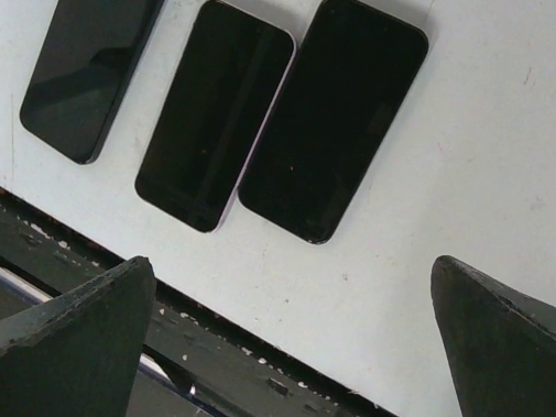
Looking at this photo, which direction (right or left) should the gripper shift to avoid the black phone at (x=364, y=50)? left
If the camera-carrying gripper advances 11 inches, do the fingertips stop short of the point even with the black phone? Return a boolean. False
